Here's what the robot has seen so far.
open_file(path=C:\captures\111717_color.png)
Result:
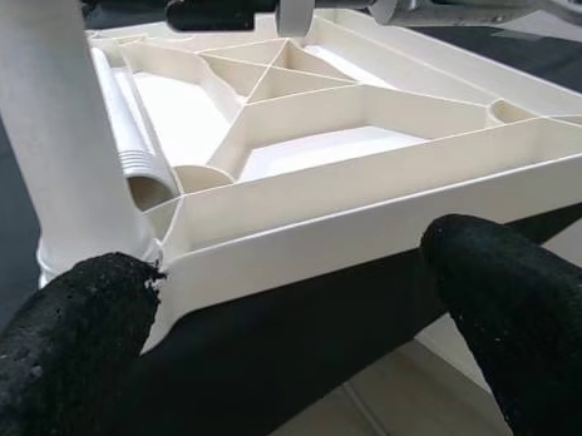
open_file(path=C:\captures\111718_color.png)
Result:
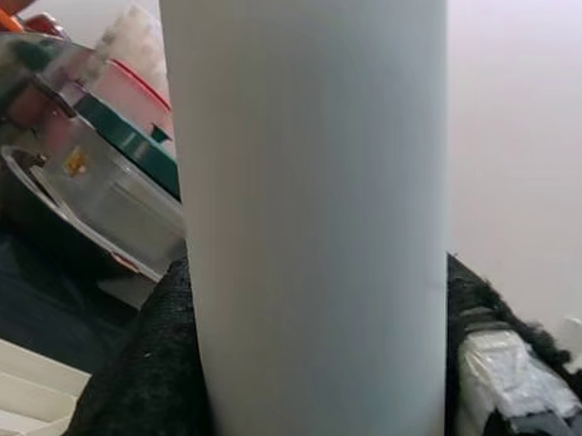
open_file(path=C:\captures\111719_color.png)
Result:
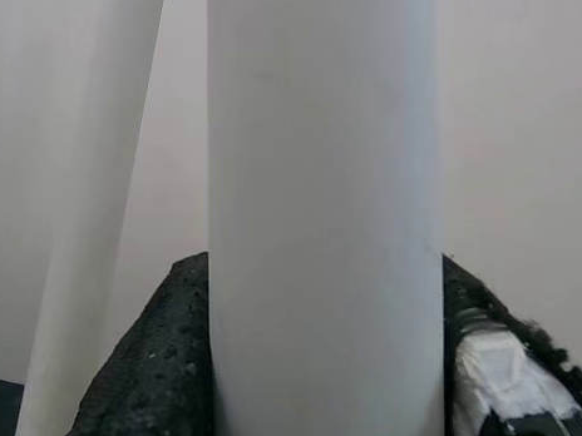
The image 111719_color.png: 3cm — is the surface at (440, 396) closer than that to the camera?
No

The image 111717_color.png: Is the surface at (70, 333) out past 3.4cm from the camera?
Yes

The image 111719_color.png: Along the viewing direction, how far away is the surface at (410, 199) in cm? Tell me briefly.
Somewhere near 6.2cm.

